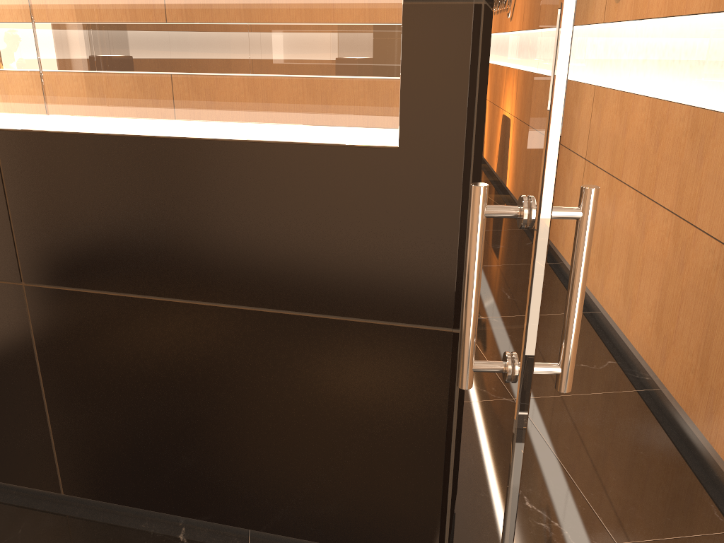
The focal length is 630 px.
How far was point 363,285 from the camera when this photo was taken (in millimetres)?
1840

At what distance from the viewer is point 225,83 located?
1739mm

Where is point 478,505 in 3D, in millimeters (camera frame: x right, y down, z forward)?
(229, 460, 1233)

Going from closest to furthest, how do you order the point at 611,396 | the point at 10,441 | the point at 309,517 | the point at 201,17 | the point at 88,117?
the point at 201,17 < the point at 88,117 < the point at 309,517 < the point at 10,441 < the point at 611,396

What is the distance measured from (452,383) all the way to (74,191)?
1.30 meters

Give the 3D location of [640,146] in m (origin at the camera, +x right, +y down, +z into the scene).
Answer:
(1.57, -0.71, 3.55)

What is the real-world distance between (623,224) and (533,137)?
3236 millimetres

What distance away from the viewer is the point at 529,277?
84 cm

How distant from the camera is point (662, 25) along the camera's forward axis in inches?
130

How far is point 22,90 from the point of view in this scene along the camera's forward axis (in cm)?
190

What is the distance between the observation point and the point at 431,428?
195 cm

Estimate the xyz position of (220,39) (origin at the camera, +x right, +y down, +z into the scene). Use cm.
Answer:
(-38, -63, 170)

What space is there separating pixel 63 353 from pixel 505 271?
1.77 meters

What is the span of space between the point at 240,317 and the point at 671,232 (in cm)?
227

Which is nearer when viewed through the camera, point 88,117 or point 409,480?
point 88,117

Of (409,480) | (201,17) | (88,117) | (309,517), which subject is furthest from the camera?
(309,517)

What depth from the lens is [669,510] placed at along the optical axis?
2.46 metres

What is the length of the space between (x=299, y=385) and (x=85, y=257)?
2.66 feet

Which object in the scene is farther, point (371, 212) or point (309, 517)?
point (309, 517)

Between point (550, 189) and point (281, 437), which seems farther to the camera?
point (281, 437)

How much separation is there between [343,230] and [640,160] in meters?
2.44

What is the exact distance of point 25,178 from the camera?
199cm

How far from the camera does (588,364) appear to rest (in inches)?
141
